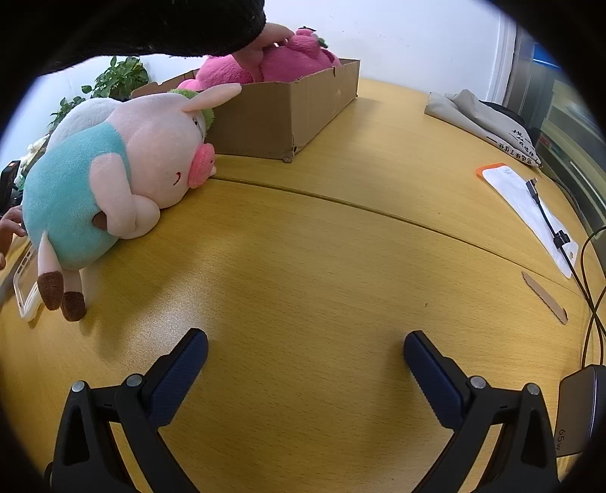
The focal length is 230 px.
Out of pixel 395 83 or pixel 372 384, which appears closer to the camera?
pixel 372 384

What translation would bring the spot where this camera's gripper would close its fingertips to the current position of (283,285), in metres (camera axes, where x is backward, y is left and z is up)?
(-0.007, 0.014, 0.023)

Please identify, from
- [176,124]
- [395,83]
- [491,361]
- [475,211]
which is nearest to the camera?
[491,361]

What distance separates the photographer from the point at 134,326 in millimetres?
117

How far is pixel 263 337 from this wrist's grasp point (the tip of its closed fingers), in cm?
2.6

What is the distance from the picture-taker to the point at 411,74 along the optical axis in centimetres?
55.3

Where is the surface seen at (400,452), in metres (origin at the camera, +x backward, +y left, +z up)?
(-0.078, -0.047, -0.093)

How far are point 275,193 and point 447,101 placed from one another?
0.52 m

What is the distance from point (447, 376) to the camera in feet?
0.22

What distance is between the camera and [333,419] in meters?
0.09

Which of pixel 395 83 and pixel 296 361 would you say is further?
pixel 395 83

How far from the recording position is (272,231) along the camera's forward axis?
0.16m

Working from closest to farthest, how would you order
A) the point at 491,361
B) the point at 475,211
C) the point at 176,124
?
the point at 491,361
the point at 176,124
the point at 475,211

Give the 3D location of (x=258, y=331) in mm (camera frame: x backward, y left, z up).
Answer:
(-119, 25, -37)

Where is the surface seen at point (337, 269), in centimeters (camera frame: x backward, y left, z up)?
(-14.3, -2.0, -0.4)

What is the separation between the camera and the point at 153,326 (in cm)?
11.8

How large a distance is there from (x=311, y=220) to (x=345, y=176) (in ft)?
0.22

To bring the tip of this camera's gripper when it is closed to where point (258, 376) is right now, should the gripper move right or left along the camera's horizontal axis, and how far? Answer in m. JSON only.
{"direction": "left", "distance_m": 0.024}

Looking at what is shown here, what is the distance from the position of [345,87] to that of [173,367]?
1.313 ft

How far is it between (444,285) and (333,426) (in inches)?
4.31

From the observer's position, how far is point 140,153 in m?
0.12

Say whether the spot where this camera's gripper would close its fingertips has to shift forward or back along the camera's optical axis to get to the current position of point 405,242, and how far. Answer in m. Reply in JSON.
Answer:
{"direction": "forward", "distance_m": 0.027}

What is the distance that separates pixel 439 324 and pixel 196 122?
0.719ft

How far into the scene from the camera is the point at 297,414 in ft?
0.31

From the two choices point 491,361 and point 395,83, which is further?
point 395,83

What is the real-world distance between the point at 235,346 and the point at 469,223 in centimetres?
20.8

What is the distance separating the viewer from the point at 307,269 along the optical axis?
0.469 ft
